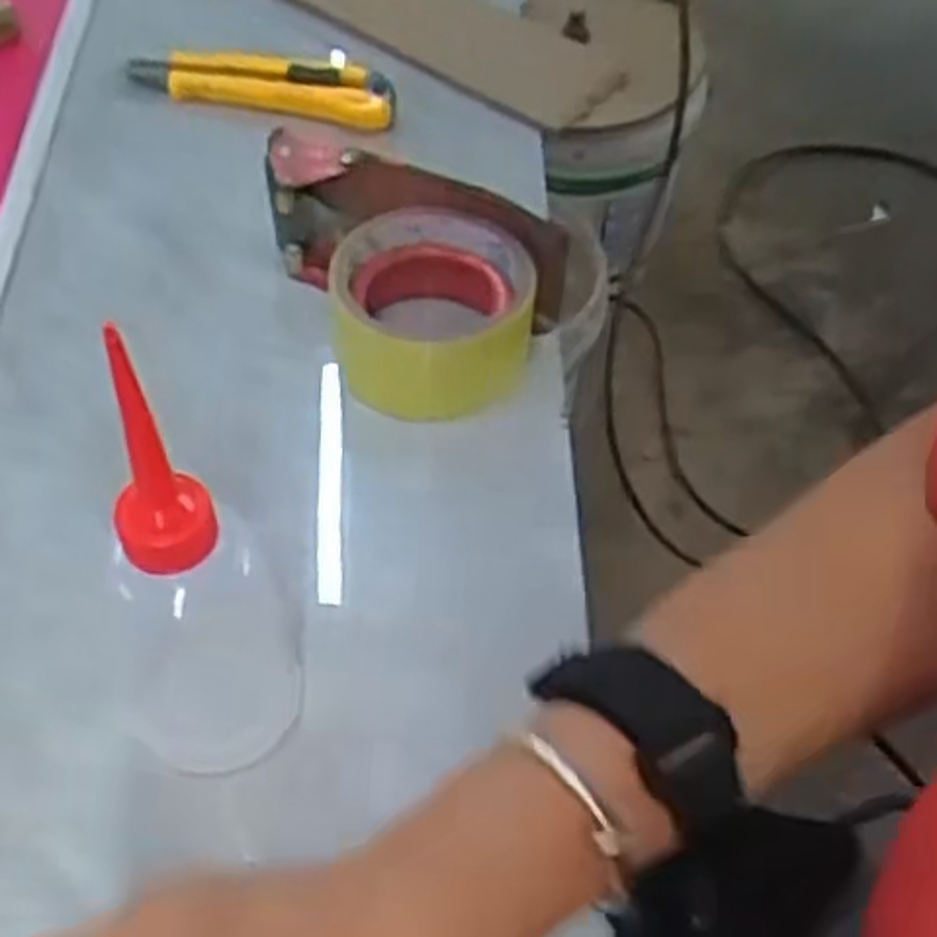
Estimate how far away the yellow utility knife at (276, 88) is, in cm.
64.8
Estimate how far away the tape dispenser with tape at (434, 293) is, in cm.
52.6
